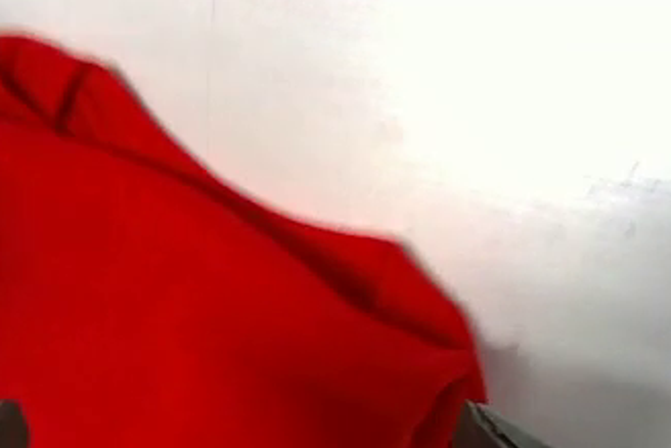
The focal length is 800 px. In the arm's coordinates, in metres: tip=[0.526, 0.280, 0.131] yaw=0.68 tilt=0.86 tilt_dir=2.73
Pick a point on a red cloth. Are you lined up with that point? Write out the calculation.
Red cloth: at (242, 379)
Going straight down, the gripper lands at: (423, 338)
Gap right in the picture: about -0.063 m
Gap up in the picture: about -0.019 m
Picture right, in the arm's axes = (cos(yaw), sin(yaw)) = (cos(0.68), sin(0.68)) = (0.778, 0.629)
Picture up, in the arm's axes = (-sin(yaw), cos(yaw)) = (-0.629, 0.778)
Move = gap right * picture right + gap up * picture up = -0.063 * (0.778, 0.629) + (-0.019) * (-0.629, 0.778) = (-0.037, -0.054) m
New position = tip + move = (0.526, 0.280) + (-0.037, -0.054) = (0.489, 0.226) m
Distance to move = sqrt((-0.037)^2 + (-0.054)^2) = 0.065 m
Lined up (within 0.02 m)? 0.065 >= 0.02, so no
